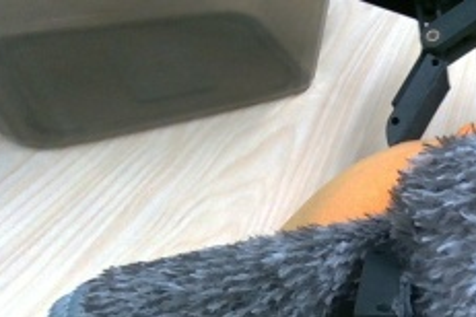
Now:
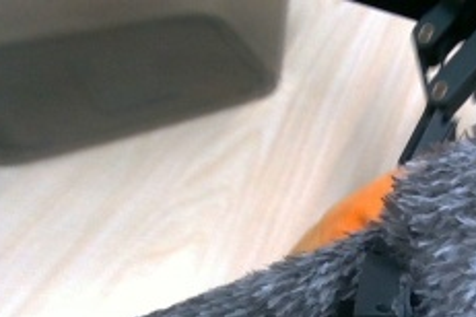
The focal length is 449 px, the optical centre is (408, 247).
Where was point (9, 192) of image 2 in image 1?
[44, 175]
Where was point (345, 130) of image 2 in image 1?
[377, 130]
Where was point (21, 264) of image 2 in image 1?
[55, 246]
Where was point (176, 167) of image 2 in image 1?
[210, 158]
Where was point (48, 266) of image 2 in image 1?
[81, 250]
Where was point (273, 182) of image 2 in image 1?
[306, 176]
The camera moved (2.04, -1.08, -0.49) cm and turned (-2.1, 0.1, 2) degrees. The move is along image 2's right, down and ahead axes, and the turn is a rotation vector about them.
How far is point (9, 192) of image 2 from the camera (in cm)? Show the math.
Same point in image 1: (44, 175)
Lens distortion: too large to triangulate
Estimated depth: about 24.6 cm
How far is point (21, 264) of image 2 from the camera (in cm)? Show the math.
Same point in image 1: (55, 246)
Lens distortion: small
Without the rotation = (55, 246) rotated by (2.1, -0.1, -2) degrees = (54, 242)
Parallax in x = 54 - 21 = 33 px
Pixels from centre = 54 - 408 = -354 px
Depth = (focal length * move right - pixels from centre * move ahead) / parallax = (449 * 2.04 - (-354) * (-0.49)) / 33 = (915.96 - 173.46) / 33 = 742.5 / 33 = 22.5 cm
